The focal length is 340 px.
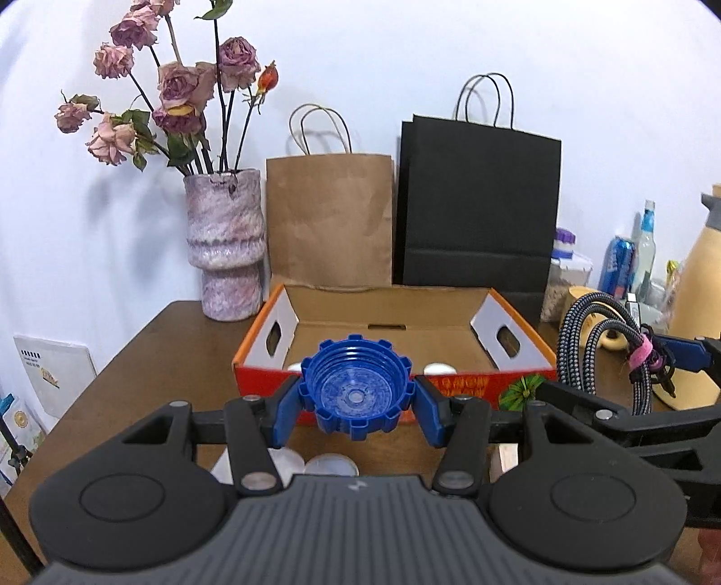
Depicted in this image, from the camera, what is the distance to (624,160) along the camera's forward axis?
530 mm

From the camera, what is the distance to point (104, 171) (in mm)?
519

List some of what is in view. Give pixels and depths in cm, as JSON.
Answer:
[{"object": "brown wooden table", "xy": [180, 333], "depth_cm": 48.4}, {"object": "red cardboard box", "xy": [531, 356], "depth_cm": 35.5}, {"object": "bench", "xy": [149, 356], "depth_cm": 41.6}, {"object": "blue ridged cap", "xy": [356, 389], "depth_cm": 15.3}]

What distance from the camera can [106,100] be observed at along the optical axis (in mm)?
456

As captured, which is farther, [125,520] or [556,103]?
[556,103]

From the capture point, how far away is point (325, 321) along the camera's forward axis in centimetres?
52.2

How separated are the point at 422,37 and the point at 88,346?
41.23 inches

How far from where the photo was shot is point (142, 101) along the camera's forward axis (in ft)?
1.526

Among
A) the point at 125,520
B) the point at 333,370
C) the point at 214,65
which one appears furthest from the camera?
the point at 214,65

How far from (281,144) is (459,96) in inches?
12.77

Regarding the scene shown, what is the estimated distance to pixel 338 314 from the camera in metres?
0.518

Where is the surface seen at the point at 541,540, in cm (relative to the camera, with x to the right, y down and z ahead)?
(3.0, 3.9, 3.8)

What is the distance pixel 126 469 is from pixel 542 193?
564 millimetres

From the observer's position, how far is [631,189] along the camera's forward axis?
55.4 cm

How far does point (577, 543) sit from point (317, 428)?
0.307 m

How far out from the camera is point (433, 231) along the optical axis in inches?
18.97

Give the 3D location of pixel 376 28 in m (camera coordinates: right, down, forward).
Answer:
(0.030, -0.478, 0.445)

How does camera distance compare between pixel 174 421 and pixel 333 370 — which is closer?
pixel 174 421
